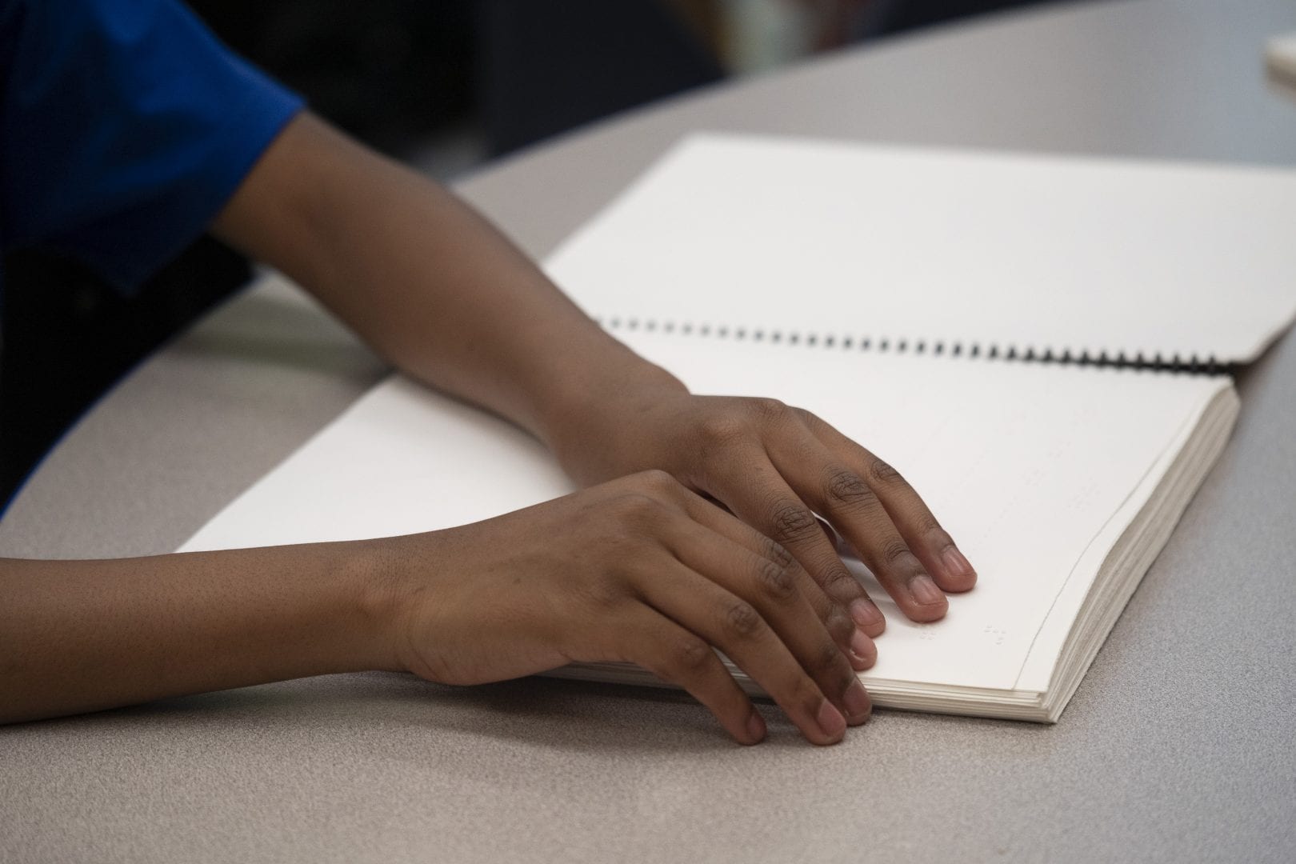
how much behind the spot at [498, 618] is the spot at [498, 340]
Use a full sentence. Along the optical axis, the spot at [498, 340] is offset behind the spot at [498, 618] by 158 mm.
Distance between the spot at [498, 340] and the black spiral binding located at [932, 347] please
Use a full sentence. The segment joining the spot at [498, 340] and the black spiral binding located at [932, 347] has a length of 158 mm.
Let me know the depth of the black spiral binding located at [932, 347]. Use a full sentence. The black spiral binding located at [932, 347] is at a depth of 753 mm.
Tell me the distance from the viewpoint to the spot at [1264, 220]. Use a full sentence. Along the camera's viewing axis, the spot at [1264, 220] is 850 mm out.
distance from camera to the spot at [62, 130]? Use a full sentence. The depth of the spot at [62, 130] is 790 mm.
